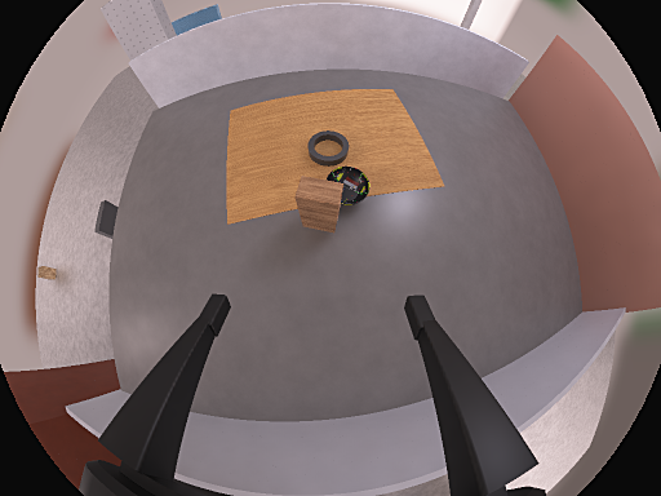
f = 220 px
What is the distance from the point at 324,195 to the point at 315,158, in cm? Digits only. 22
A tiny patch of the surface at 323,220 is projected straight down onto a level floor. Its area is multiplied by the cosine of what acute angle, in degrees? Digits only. 90
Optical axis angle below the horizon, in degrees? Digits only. 77
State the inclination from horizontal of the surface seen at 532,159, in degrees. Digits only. 0
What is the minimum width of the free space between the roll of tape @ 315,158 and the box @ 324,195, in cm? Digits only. 13
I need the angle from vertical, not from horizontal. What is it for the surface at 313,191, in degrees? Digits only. 89
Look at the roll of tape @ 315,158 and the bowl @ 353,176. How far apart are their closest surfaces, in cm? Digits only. 3
